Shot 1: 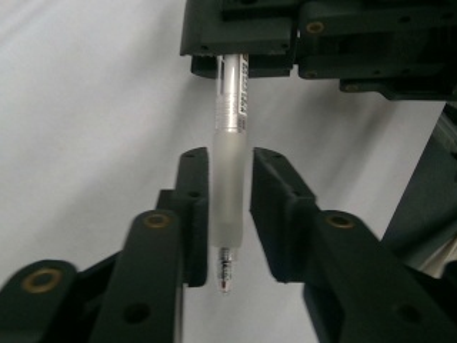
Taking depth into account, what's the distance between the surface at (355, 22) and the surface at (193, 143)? ~8 centimeters
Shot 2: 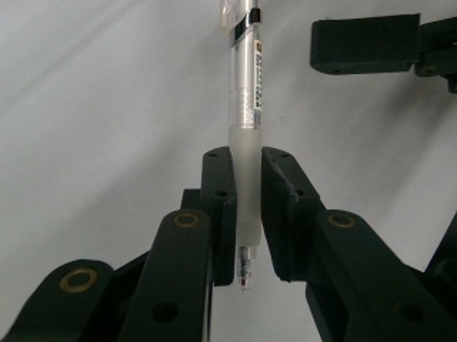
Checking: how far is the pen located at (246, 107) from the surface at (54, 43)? 9 centimeters
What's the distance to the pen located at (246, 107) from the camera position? Maybe 10 centimeters.
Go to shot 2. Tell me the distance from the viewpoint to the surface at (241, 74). About 10 centimeters from the camera.
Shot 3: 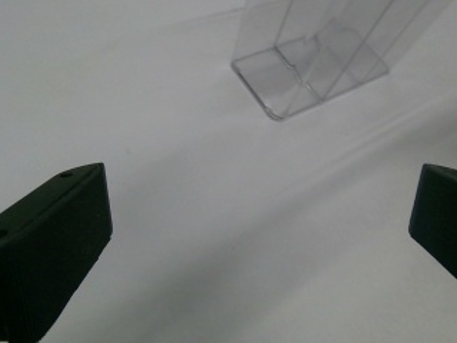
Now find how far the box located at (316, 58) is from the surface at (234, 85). It's about 6 centimeters.
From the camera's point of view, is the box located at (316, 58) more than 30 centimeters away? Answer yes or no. No.
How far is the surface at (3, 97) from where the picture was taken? 17 centimeters or so.
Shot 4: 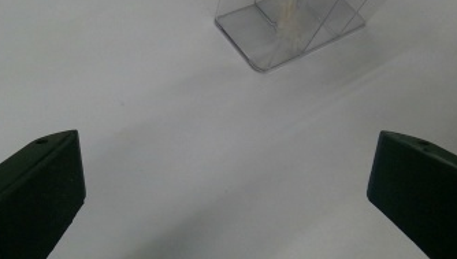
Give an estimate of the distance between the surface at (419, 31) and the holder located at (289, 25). It comes to 17 centimeters.
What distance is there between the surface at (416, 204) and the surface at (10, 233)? 10 centimeters or so.
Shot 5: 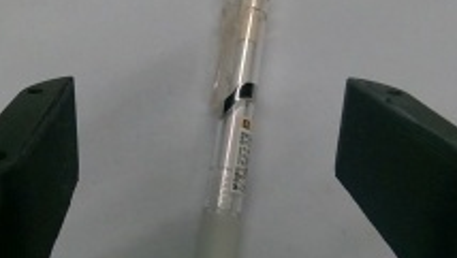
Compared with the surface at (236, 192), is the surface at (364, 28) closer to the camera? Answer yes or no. No.
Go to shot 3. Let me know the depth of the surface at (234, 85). 21 centimeters from the camera.
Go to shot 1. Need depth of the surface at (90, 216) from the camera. It's 13 centimeters away.
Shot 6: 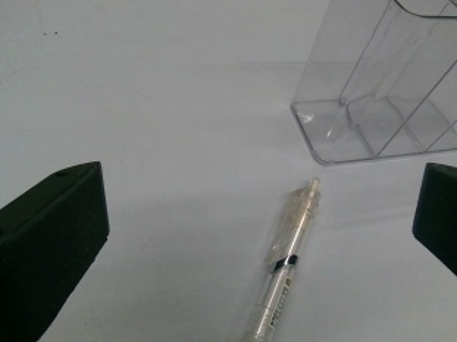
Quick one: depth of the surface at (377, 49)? Its depth is about 16 centimeters.
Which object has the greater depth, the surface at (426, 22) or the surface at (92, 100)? The surface at (92, 100) lies farther out.
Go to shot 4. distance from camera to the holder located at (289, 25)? Around 18 centimeters.
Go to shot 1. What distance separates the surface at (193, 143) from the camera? It's about 15 centimeters away.
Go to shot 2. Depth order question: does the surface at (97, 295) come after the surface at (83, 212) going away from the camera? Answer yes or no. No.
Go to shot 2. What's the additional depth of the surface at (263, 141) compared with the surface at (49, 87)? 3 centimeters, approximately.
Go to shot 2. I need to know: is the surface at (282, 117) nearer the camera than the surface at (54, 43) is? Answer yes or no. No.
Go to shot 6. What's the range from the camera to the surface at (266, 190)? Maybe 19 centimeters.
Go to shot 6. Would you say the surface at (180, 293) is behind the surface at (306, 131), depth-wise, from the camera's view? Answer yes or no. No.
